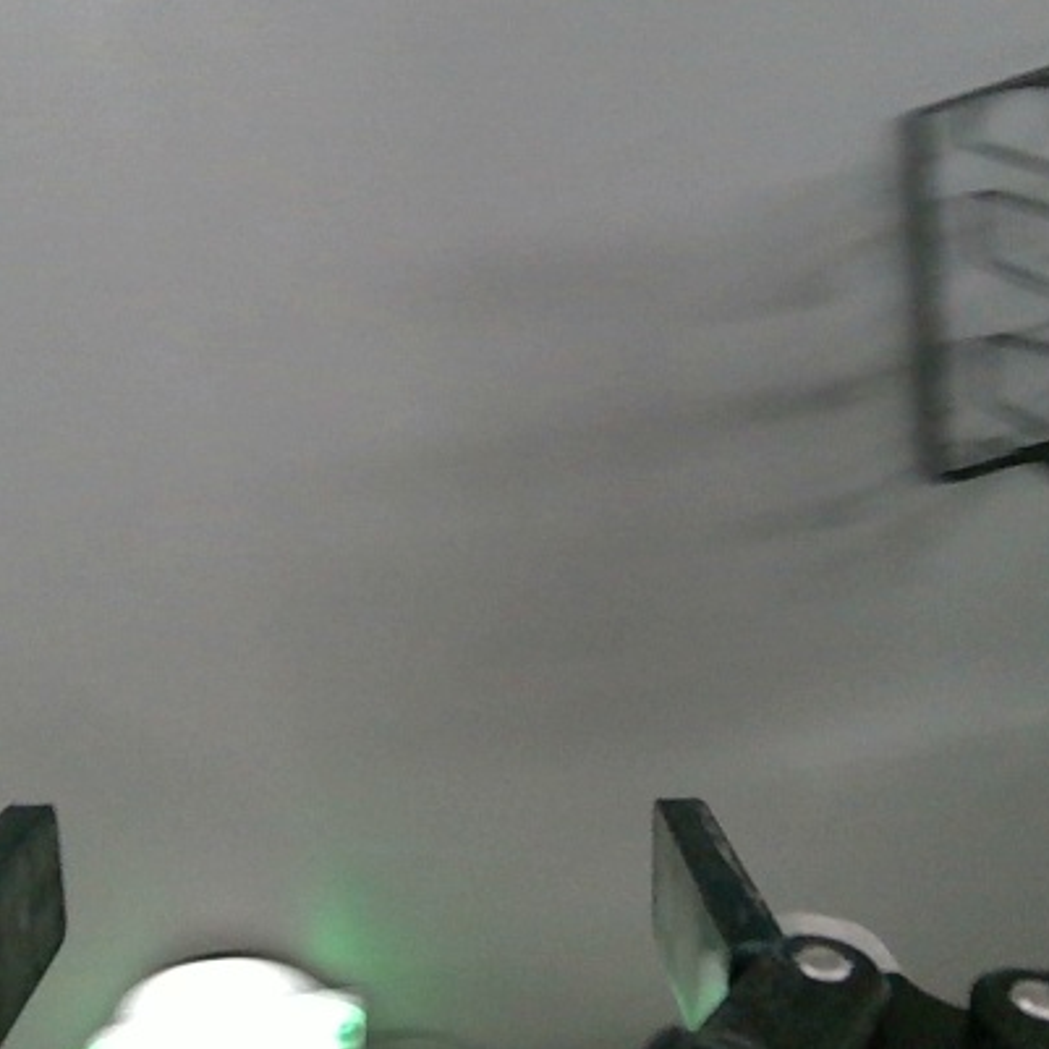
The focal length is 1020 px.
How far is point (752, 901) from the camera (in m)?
0.12
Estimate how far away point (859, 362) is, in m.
0.59
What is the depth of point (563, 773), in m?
0.69
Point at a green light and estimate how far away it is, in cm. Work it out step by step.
Pixel: (223, 1037)
Opposite edges: (100, 1028), (364, 1028)
Span in the image = 364 - 100 = 264 px
Actual span: about 19.5 cm
Depth = focal length * actual span / span in the image = 1020 * 19.5 / 264 = 75.3 cm
